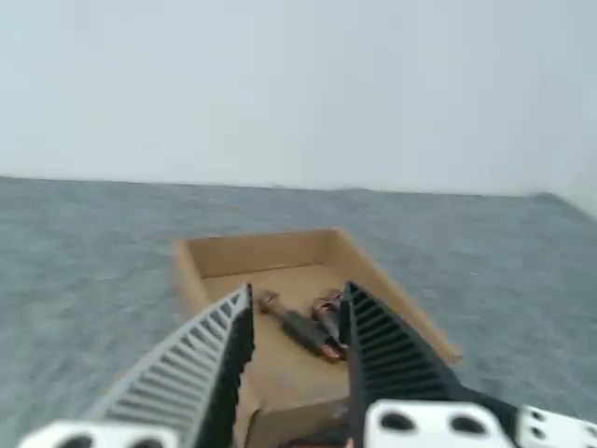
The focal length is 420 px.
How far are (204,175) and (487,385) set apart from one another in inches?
15.60

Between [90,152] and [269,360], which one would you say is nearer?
[269,360]

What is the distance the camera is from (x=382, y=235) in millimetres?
491

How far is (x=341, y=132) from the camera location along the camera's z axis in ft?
1.860

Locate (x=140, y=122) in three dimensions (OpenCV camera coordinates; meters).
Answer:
(-0.181, -0.121, 0.486)

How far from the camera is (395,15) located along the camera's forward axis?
0.495 metres

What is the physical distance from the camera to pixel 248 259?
1.278 feet

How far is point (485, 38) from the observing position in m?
0.548

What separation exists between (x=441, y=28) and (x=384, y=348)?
536mm

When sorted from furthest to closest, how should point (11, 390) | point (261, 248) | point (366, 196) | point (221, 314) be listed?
point (366, 196) → point (261, 248) → point (11, 390) → point (221, 314)

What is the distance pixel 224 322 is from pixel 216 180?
0.466 m

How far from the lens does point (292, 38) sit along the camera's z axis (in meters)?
0.477

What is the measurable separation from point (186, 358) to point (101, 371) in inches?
8.74

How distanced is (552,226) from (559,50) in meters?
0.248

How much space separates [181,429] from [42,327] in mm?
273

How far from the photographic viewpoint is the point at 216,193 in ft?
1.649

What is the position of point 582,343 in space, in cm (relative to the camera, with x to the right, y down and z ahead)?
(27.3, 11.1, 40.2)

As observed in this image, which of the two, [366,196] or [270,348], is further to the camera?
[366,196]

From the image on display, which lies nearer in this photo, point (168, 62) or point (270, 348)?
point (270, 348)

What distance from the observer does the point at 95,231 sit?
15.79 inches

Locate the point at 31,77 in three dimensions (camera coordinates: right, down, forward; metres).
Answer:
(-0.271, -0.153, 0.429)

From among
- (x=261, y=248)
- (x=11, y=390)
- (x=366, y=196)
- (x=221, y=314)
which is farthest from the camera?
(x=366, y=196)

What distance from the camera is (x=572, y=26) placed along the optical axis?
1.891ft
